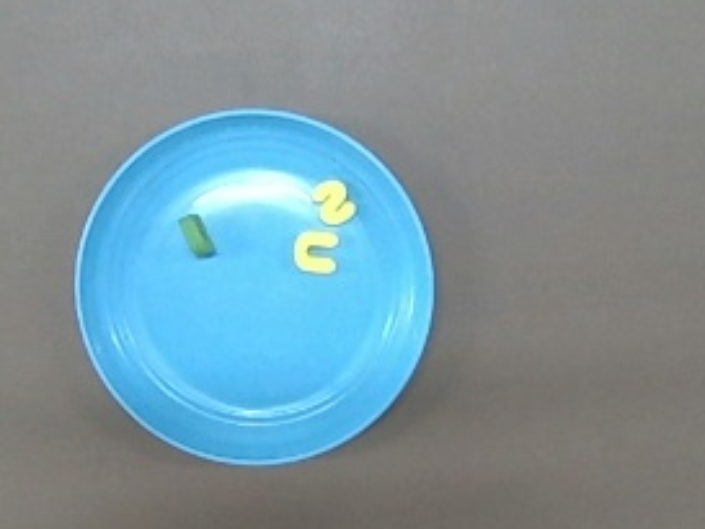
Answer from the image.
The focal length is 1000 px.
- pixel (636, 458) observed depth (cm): 58.8
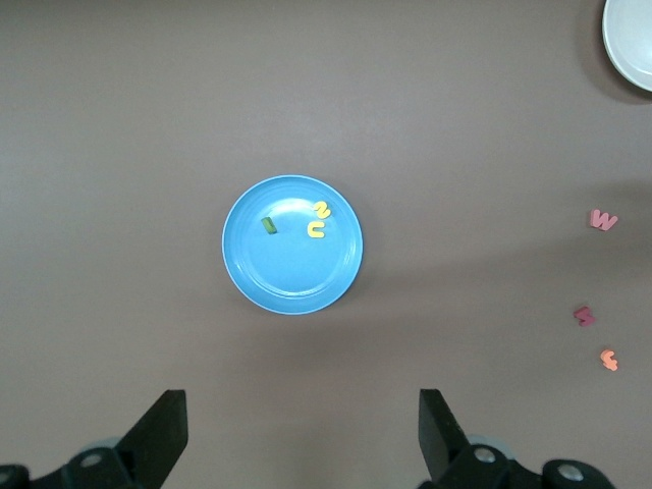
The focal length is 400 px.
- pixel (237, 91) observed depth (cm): 54.9
